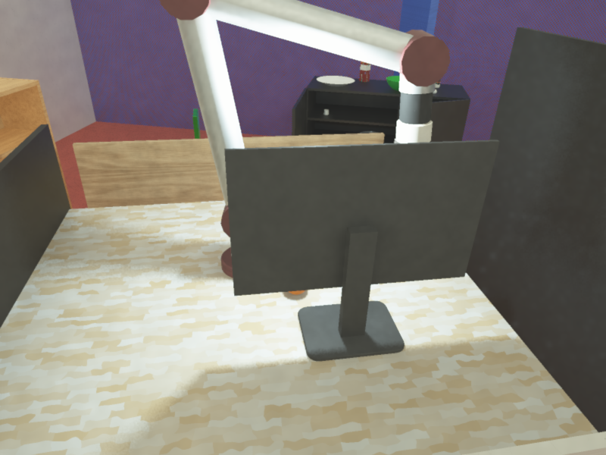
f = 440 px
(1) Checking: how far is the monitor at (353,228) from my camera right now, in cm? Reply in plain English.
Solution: Looks like 87.0 cm.
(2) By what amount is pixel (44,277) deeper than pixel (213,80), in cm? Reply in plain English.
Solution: Estimated 22.1 cm.
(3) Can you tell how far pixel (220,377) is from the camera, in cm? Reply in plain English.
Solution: Close to 89.8 cm.
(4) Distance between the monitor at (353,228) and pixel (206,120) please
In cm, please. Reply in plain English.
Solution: About 41.6 cm, straight-line.
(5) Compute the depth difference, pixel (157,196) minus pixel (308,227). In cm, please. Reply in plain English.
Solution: Estimated 91.6 cm.
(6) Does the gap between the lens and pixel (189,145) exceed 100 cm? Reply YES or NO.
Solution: YES
